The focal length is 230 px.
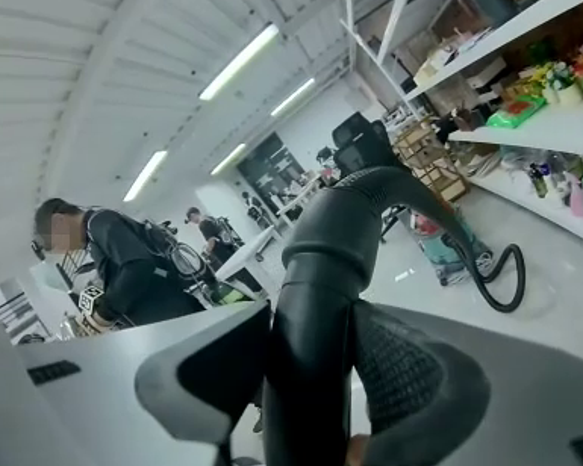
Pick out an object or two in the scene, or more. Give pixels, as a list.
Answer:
- cleaner (458, 248)

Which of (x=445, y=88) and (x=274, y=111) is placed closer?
(x=445, y=88)

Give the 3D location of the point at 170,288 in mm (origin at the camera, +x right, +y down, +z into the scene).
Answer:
(-517, 244, 945)

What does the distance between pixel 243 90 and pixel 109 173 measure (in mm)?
2596

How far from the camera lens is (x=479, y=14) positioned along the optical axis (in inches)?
16.84

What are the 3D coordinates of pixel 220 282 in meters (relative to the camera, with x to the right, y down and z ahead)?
(-0.355, 0.249, 1.144)

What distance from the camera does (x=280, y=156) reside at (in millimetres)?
5105

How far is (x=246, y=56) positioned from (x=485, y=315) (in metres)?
3.030

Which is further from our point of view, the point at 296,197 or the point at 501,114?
the point at 296,197

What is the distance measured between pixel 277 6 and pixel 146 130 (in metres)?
2.431

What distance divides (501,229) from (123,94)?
11.615ft

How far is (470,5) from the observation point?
1.395 ft

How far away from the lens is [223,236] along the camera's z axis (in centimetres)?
312.3

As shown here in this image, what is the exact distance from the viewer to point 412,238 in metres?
1.808

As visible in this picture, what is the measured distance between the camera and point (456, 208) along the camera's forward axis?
41.54 inches

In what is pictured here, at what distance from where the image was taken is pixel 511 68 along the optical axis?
853 millimetres

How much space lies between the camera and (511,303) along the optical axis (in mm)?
789

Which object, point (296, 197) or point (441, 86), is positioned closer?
point (441, 86)
